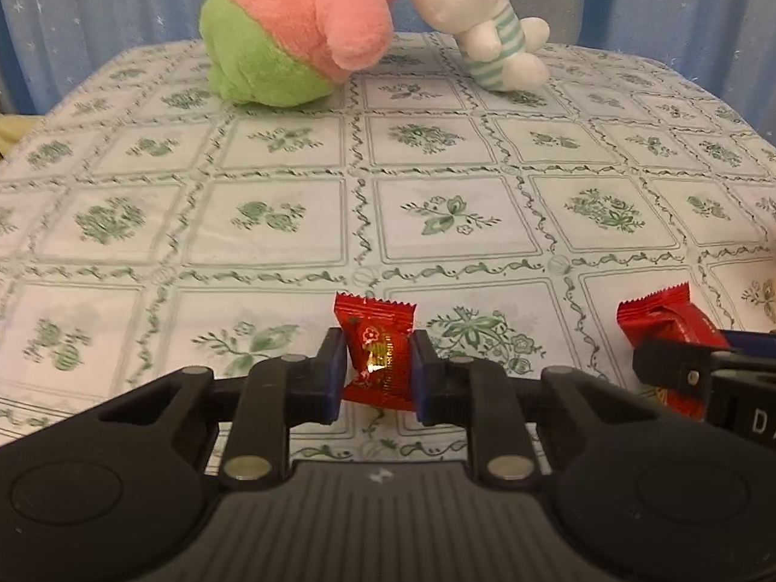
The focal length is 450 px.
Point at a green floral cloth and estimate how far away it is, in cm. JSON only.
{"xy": [423, 150], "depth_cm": 29.8}
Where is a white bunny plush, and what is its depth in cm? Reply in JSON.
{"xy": [471, 0], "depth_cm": 31.8}
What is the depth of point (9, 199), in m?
0.243
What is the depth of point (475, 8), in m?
0.323
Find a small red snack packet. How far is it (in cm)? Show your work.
Pixel: (376, 349)
Opposite edges: (372, 407), (374, 298)
Size in pixels = sqrt((374 - 372)^2 + (407 - 298)^2) = 109 px
Real size: about 3.7 cm
Distance = focal length * real size / size in pixels = 450 * 3.7 / 109 = 15.3 cm
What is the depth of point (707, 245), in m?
0.236
